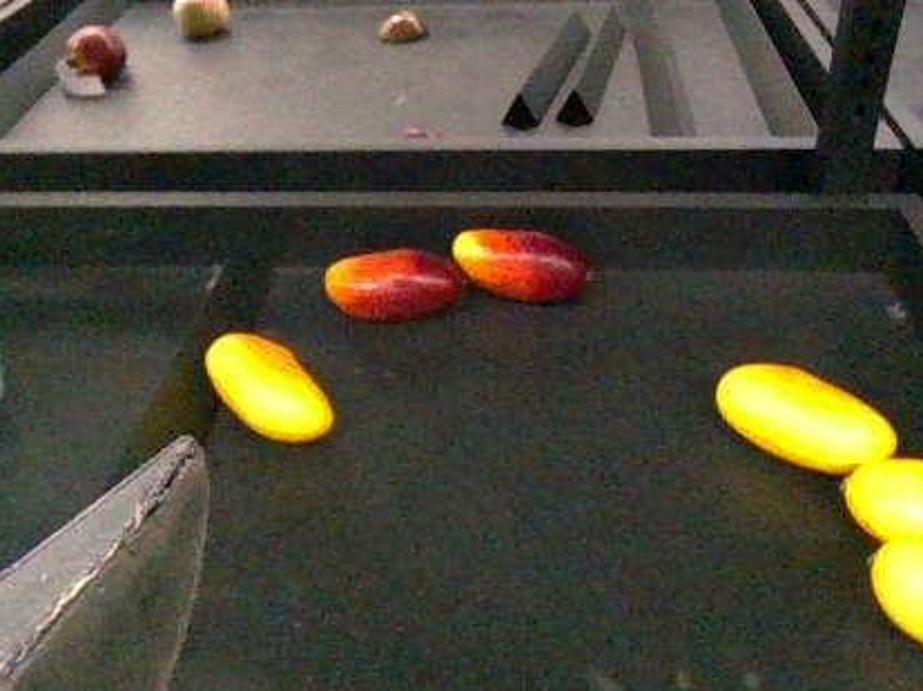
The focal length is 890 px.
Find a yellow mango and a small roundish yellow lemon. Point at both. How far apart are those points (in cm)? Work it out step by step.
Yellow mango: at (805, 422), depth ≈ 60.5 cm
Small roundish yellow lemon: at (886, 491), depth ≈ 55.7 cm
Offset in the image plane ≈ 5.0 cm
Depth offset = 60.5 − 55.7 = 4.8 cm
Straight-line distance = √(offset in the image plane² + depth offset²) = √(5.0² + 4.8²) = 6.9 cm
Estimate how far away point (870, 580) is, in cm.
55.4
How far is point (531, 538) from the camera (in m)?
0.59
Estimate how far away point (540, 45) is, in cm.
136.4
